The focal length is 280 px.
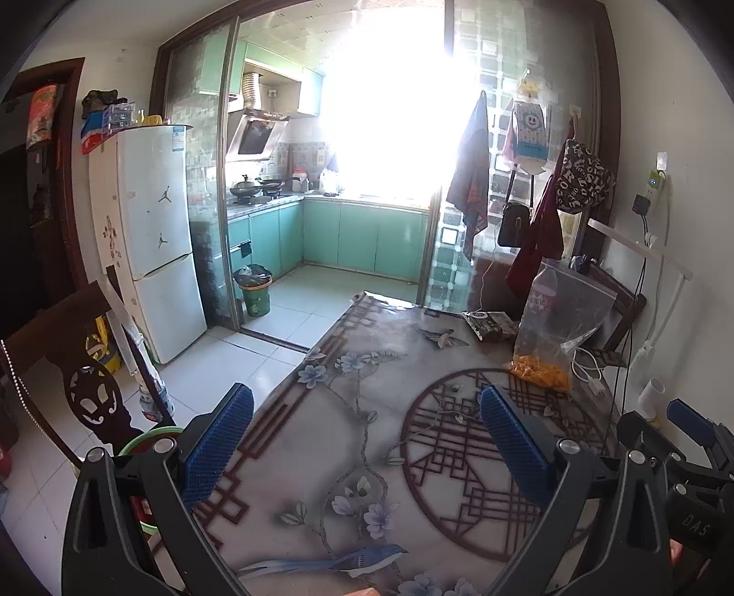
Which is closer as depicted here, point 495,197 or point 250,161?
point 495,197

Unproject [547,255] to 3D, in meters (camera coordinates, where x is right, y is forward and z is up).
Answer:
(0.693, 0.911, 0.204)

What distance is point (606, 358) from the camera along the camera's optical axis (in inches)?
24.31

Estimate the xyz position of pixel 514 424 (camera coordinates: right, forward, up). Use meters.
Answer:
(0.051, 0.082, -0.040)

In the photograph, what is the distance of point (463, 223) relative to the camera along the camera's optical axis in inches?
44.72

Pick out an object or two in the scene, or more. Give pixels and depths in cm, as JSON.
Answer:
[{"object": "patterned table", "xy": [367, 440], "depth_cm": 41.5}, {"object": "plastic bottle", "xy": [538, 302], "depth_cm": 55.1}]

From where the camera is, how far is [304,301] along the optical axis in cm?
234.0

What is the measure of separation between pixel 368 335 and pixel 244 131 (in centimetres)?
240.3

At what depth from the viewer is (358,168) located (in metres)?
2.935

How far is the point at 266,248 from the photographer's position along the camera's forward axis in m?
2.400

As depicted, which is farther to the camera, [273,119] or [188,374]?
[273,119]

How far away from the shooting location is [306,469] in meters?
0.357

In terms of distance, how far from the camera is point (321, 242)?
9.673 ft

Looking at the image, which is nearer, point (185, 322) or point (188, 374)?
point (188, 374)

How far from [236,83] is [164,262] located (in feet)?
5.008

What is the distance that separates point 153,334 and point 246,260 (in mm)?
1022

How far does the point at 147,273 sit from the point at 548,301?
181.1cm

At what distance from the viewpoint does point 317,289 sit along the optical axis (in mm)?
2575
